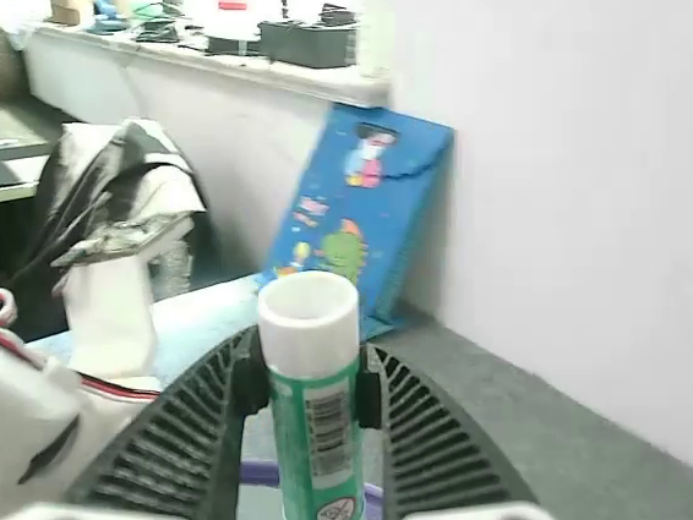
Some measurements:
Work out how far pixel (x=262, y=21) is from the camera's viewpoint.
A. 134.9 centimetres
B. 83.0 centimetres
B. 83.0 centimetres
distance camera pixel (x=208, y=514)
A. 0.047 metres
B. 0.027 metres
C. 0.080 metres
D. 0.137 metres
C. 0.080 metres
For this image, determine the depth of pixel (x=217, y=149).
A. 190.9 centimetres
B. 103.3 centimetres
B. 103.3 centimetres
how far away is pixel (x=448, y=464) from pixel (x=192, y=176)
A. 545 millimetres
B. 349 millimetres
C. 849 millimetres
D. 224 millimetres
C. 849 millimetres
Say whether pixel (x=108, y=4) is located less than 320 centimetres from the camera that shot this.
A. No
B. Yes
B. Yes
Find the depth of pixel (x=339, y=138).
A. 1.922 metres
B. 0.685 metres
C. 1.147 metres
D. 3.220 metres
B. 0.685 metres
